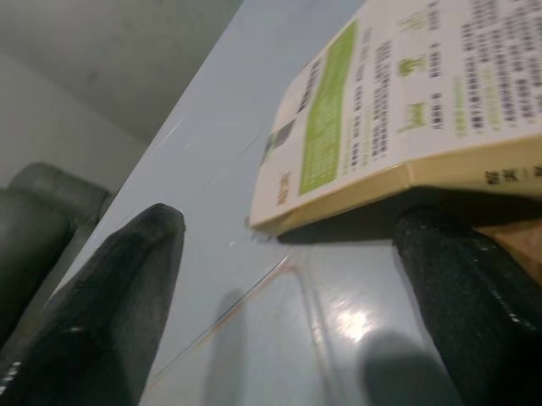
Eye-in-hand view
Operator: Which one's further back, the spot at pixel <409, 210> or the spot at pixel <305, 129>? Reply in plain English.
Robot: Of the pair the spot at pixel <409, 210> and the spot at pixel <305, 129>, the one farther out is the spot at pixel <305, 129>.
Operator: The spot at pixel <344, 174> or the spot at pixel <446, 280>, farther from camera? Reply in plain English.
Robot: Out of the spot at pixel <344, 174> and the spot at pixel <446, 280>, the one further from the camera is the spot at pixel <344, 174>.
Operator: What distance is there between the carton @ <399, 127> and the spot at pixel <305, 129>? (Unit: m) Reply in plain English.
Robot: A straight line from the carton @ <399, 127> to the spot at pixel <305, 129> would be 0.052 meters long.
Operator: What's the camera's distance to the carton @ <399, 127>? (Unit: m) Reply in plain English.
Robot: The camera is separated from the carton @ <399, 127> by 0.092 meters.
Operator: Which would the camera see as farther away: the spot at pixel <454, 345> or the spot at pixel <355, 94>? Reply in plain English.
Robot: For the spot at pixel <454, 345> versus the spot at pixel <355, 94>, the deeper object is the spot at pixel <355, 94>.
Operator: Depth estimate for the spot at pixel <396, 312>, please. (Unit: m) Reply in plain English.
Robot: The spot at pixel <396, 312> has a depth from the camera of 0.095 meters.
